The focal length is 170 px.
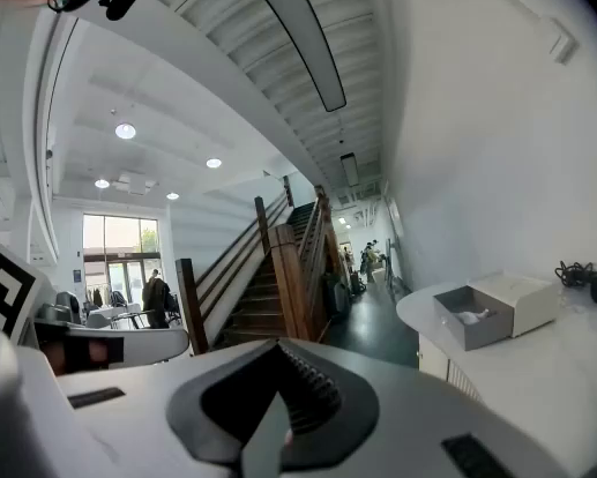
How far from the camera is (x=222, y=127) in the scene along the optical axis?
267.1 centimetres

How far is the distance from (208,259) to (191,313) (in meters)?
0.85

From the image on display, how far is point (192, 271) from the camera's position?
199.4cm

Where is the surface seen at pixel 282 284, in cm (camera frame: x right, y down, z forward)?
(-11.4, 33.1, 123.0)

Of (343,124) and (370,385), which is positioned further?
(343,124)

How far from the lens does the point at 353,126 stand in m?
2.21

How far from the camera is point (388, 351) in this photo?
1.50 meters

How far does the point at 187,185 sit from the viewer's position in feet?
12.73

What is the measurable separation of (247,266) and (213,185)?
2683mm

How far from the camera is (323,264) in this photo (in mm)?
2700

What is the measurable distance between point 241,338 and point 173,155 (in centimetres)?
363.0

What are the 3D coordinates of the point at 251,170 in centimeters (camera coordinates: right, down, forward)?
(-118.1, -177.9, 422.3)

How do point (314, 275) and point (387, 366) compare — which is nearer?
point (387, 366)

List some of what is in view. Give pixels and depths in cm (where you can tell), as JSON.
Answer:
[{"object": "box", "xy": [468, 330]}, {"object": "wooden staircase", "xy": [285, 271], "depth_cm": 123.3}]

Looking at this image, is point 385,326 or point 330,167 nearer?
point 385,326

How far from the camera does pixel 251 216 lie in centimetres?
362.5

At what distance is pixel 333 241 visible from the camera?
3214mm

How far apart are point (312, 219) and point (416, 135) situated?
4.939 feet
